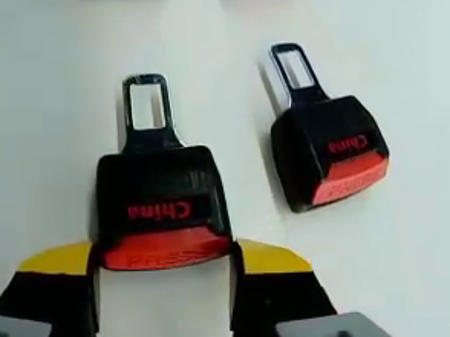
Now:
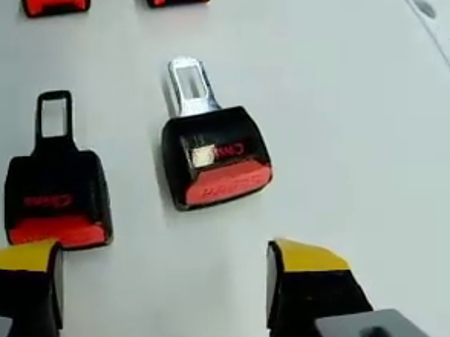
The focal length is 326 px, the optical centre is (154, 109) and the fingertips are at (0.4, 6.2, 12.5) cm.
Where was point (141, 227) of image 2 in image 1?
[256, 231]
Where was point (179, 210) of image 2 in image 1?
[295, 211]
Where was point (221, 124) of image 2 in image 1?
[338, 115]
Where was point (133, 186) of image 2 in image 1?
[245, 186]
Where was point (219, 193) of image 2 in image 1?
[344, 190]
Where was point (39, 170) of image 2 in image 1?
[139, 172]
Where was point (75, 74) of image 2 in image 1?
[159, 57]
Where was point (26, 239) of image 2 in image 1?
[131, 259]
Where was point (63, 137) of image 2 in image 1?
[162, 129]
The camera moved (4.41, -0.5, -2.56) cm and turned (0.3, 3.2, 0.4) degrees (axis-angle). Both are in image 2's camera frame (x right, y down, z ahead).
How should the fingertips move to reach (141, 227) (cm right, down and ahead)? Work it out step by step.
Match in image 1: (256, 231)
Lens distortion: too large to triangulate
Estimated depth ≈ 16.0 cm
Right of the camera ≈ -0.7 cm
Down from the camera ≈ 6.1 cm
From the fingertips = (right, down, depth) - fingertips = (-0.7, 6.1, 16.0) - (0.4, 6.2, 12.5) = (-1.1, -0.1, 3.5) cm
Would closing now pinch that exact spot? no
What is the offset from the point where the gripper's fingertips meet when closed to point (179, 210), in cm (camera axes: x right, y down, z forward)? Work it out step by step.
Match in image 1: (295, 211)
Lens distortion: too large to triangulate
Estimated depth ≈ 16.4 cm
Right of the camera ≈ 1.3 cm
Down from the camera ≈ 5.3 cm
From the fingertips = (right, down, depth) - fingertips = (1.3, 5.3, 16.4) - (0.4, 6.2, 12.5) = (0.9, -0.9, 3.9) cm
Would closing now pinch that exact spot? no
